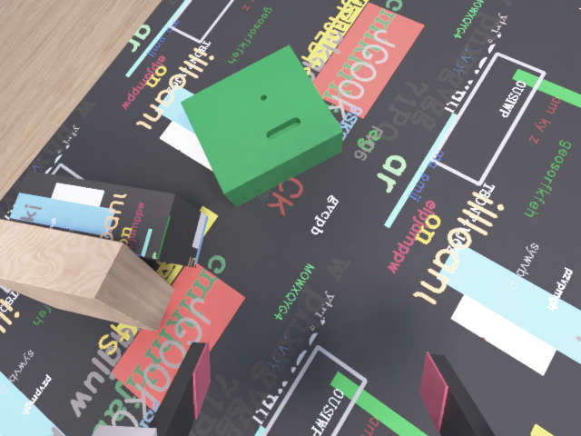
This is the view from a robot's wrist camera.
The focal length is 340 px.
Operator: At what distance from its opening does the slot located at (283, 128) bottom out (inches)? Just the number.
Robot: 0.3
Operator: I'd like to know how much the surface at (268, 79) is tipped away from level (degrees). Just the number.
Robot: 0
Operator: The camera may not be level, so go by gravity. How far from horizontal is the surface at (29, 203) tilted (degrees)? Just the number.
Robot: 0
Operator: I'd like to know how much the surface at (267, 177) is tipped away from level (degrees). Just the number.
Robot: 90
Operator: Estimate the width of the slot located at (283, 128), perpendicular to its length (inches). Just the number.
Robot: 0.3
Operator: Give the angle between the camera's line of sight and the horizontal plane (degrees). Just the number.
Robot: 74
